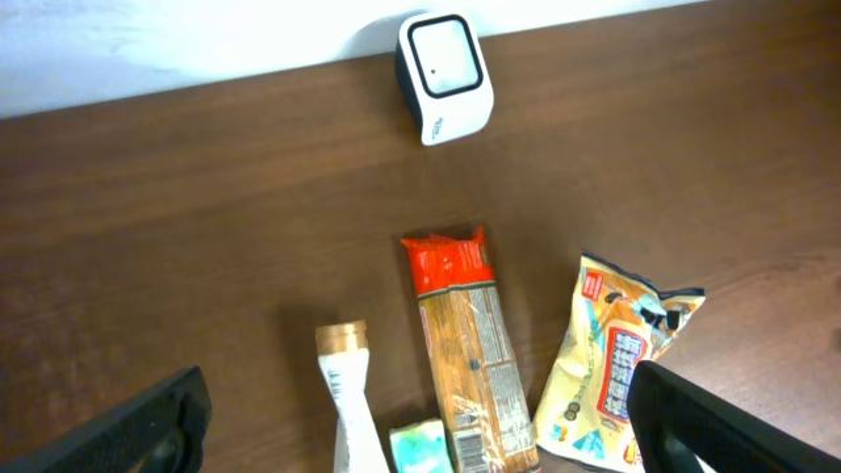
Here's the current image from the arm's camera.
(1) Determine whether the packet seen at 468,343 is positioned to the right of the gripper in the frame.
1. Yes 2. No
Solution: 1
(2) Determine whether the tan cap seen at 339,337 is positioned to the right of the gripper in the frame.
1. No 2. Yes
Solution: 1
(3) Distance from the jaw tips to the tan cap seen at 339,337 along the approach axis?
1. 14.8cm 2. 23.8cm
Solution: 2
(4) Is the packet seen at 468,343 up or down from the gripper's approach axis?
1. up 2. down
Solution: 2
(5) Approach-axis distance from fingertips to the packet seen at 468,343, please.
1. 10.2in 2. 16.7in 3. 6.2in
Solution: 1
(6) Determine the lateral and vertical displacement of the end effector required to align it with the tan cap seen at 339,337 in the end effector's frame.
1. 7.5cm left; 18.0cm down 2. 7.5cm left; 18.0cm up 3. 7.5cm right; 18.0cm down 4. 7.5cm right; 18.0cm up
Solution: 1
